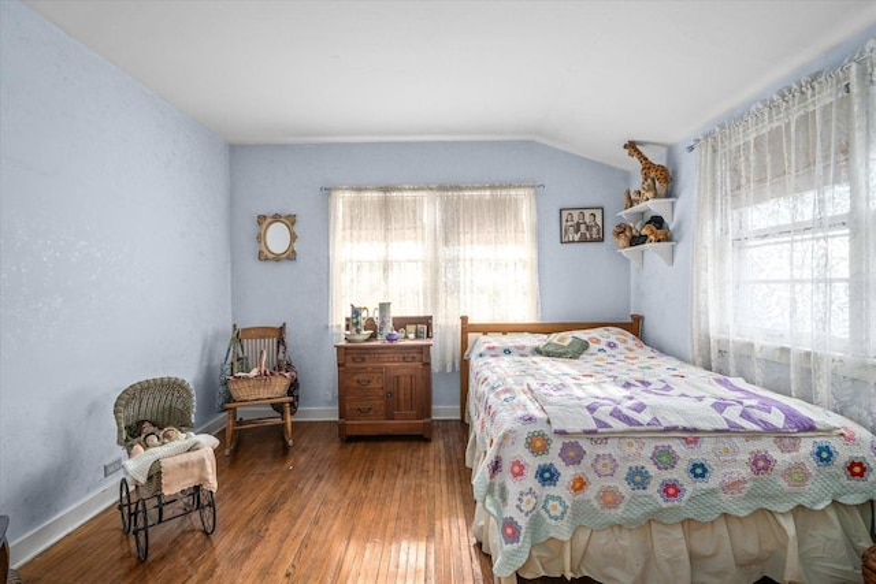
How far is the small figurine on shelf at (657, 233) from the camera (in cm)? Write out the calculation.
Endpoints: (641, 232), (669, 232)
Real size: about 21.3 cm
Size in pixels = 669 - 641 = 28 px
Focal length: about 440 px
Distance = focal length * real size / size in pixels = 440 * 21.3 / 28 = 334.7 cm
